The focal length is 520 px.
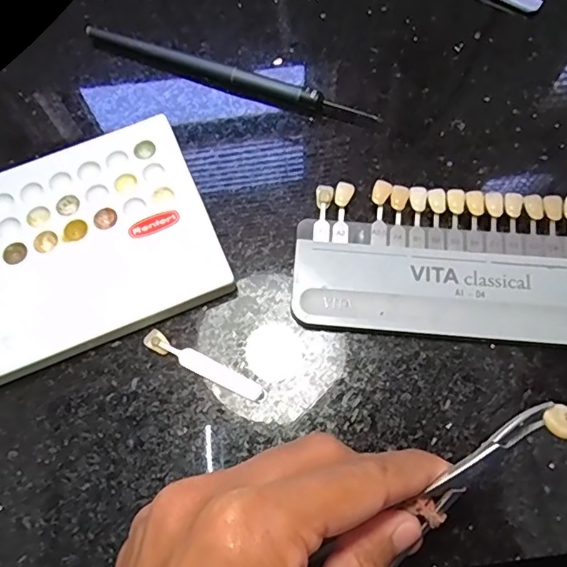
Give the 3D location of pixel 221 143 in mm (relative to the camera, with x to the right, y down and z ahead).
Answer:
(-31, -69, 255)

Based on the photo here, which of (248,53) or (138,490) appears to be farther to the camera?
(248,53)

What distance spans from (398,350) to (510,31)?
0.19 m

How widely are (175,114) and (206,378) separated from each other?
136mm

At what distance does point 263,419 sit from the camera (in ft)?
0.69

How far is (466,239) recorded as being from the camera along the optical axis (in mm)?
230

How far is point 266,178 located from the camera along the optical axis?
248mm

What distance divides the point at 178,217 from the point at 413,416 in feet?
0.43

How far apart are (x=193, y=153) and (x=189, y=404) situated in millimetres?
120

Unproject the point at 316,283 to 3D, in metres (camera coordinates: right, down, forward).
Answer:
(0.014, 0.000, 0.222)

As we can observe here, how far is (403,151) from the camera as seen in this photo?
25.1 cm

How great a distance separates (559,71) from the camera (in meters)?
0.26

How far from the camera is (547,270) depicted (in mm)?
220

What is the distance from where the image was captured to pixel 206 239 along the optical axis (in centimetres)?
22.6

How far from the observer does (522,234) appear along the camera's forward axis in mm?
228

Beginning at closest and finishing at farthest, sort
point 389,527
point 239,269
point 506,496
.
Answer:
1. point 389,527
2. point 506,496
3. point 239,269

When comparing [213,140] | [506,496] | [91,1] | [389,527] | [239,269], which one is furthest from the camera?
[91,1]

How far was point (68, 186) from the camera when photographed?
0.778ft

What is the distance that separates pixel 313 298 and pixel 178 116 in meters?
0.12

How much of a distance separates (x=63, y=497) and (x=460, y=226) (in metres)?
0.20

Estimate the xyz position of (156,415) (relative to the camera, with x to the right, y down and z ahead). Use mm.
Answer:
(-52, 54, 212)

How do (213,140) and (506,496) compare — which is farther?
(213,140)
